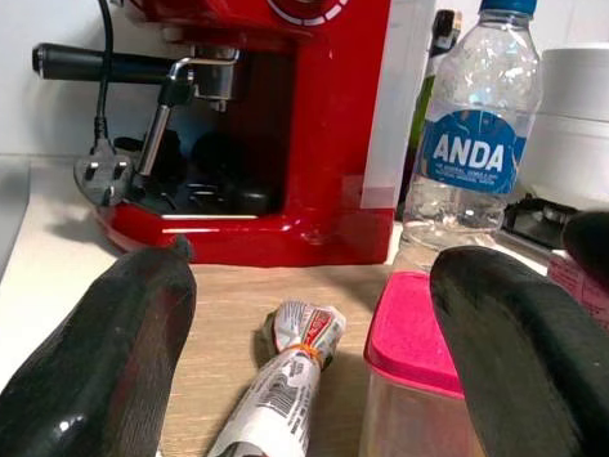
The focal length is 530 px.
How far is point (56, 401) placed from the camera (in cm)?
5.7

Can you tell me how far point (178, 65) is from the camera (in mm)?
378

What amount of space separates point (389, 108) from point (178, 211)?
0.191 metres

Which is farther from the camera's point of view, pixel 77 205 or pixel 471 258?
pixel 77 205

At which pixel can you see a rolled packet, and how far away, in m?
(274, 413), 0.205 m

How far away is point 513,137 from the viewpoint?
1.009ft

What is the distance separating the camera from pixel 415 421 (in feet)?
0.599

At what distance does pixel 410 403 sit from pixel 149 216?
0.897ft

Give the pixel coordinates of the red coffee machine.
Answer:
(269,74)

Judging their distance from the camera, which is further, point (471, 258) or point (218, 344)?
point (218, 344)

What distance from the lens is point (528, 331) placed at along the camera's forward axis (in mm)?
70

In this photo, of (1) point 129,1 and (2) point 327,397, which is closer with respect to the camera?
(2) point 327,397

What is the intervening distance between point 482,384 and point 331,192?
34.6 centimetres

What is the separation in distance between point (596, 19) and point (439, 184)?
25.98 inches

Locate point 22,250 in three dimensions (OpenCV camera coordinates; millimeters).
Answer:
(-224, 17, 402)

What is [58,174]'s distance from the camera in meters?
0.545

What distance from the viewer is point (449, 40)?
587mm

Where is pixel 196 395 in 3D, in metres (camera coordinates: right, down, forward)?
(-0.052, 0.080, 0.251)

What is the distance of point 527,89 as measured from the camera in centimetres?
31.0
